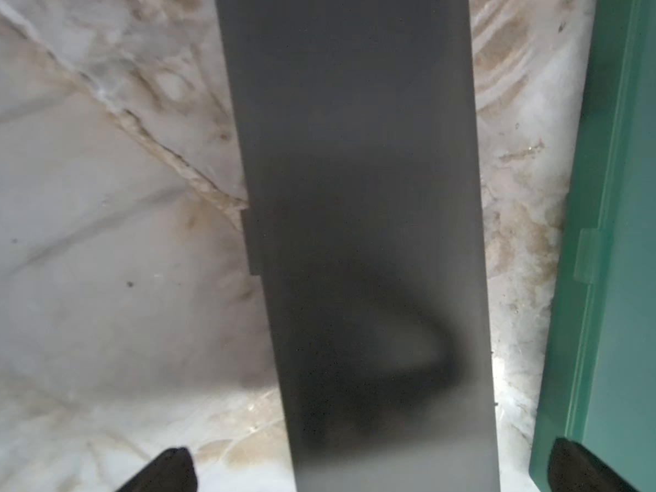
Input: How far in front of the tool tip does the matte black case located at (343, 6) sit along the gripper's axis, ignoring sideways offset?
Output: 53 millimeters from the fingertips.
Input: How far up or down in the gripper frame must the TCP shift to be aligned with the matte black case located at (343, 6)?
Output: You'd move 98 millimeters up.
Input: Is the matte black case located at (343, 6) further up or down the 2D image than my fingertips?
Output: In the 2D image, the matte black case located at (343, 6) appears further up.
